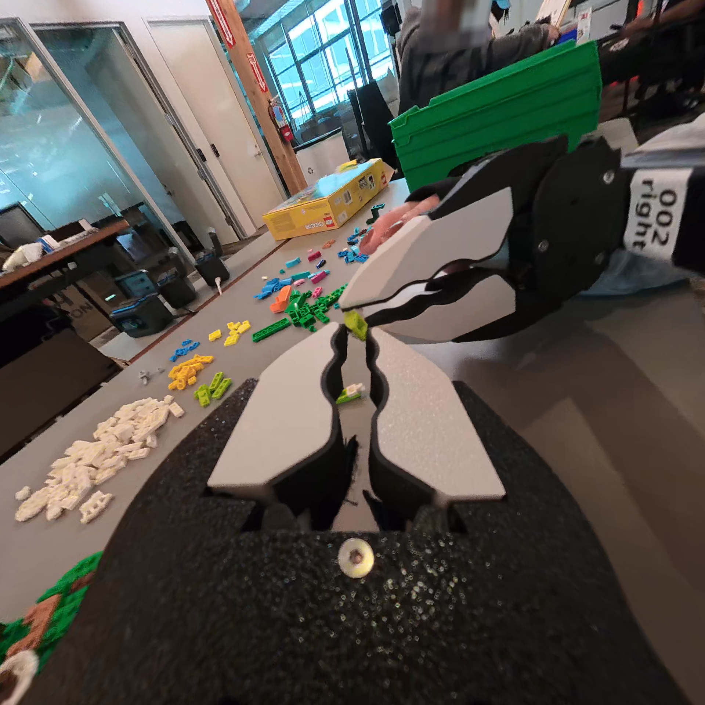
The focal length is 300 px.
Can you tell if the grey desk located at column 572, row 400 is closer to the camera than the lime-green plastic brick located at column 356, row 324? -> no
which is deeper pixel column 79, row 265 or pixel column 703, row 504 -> pixel column 79, row 265
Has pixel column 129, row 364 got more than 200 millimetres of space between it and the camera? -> yes
